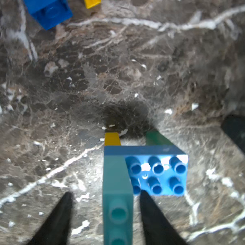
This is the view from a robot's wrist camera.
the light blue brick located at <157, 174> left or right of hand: Right.
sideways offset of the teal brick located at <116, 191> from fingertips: 0.6 centimeters right.
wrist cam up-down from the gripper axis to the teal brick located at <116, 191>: 2.8 centimeters up.
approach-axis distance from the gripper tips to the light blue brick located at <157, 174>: 1.1 centimeters.
